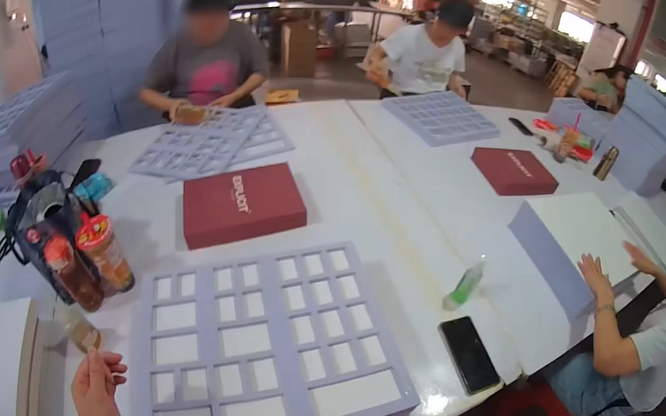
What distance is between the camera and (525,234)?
2.775ft

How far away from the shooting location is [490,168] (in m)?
1.08

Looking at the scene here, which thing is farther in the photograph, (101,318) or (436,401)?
(101,318)

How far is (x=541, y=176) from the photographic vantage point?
104.1 centimetres

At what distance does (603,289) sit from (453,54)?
144.9 centimetres

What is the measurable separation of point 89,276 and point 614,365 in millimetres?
1146

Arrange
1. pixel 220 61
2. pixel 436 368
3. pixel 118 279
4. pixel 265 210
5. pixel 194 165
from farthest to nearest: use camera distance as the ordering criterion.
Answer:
pixel 220 61 > pixel 194 165 > pixel 265 210 > pixel 118 279 > pixel 436 368

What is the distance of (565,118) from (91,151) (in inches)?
102.30

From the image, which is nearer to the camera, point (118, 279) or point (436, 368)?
point (436, 368)

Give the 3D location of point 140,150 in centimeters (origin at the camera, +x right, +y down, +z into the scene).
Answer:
(-71.5, -23.2, 104.7)

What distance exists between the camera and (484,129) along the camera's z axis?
4.317ft

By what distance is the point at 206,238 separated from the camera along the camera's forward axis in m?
0.71

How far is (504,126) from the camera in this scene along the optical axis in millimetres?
1456

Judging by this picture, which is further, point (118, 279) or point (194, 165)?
point (194, 165)

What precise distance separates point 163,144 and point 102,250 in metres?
0.65

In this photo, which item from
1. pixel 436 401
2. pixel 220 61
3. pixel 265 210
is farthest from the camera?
pixel 220 61

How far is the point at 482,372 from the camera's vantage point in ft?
1.74

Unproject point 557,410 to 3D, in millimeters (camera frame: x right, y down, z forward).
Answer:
(785, 688, 767)

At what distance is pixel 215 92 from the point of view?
128.9cm

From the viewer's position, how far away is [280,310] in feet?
1.74

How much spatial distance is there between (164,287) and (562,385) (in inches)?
43.33

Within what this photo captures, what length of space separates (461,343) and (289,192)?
1.803ft

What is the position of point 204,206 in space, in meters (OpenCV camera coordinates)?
(-0.322, -0.009, 0.774)
